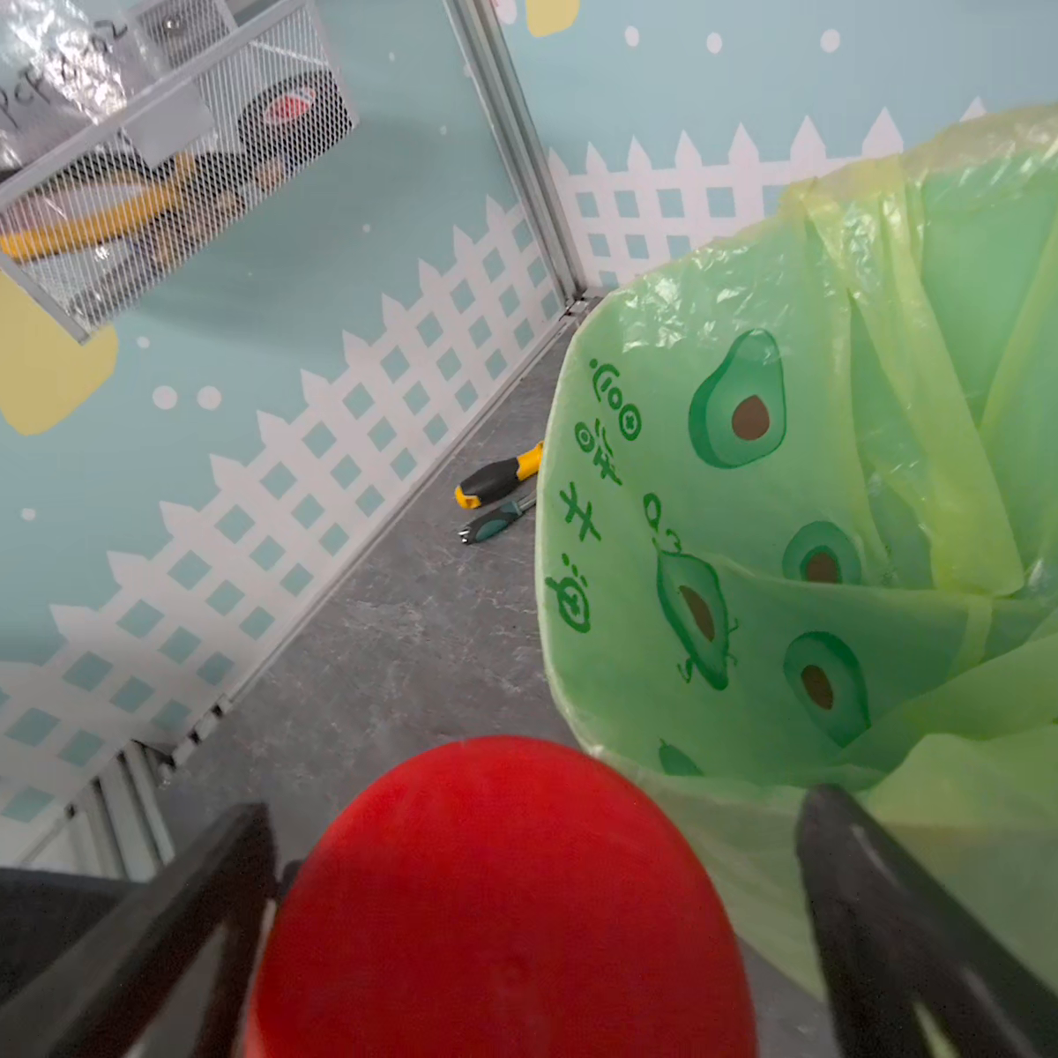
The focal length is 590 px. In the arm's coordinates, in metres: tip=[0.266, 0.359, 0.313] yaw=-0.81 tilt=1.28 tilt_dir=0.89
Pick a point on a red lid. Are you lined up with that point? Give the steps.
Red lid: pixel (495, 918)
Where the gripper would land if lowered vertically: (526, 850)
Gap right in the image ≈ 0.000 m
Gap up in the image ≈ -0.011 m
Image right, in the arm's axes = (cos(yaw), sin(yaw)) = (cos(-0.81), sin(-0.81)) = (0.689, -0.724)
Image up, in the arm's axes = (-sin(yaw), cos(yaw)) = (0.724, 0.689)
Move = gap right * image right + gap up * image up = 0.000 * (0.689, -0.724) + (-0.011) * (0.724, 0.689) = (-0.008, -0.008) m
Target = tip + move = (0.266, 0.359) + (-0.008, -0.008) = (0.258, 0.351) m
Length of the move = sqrt((-0.008)^2 + (-0.008)^2) = 0.011 m
Lined up (within 0.02 m)? 0.011 < 0.02, so yes
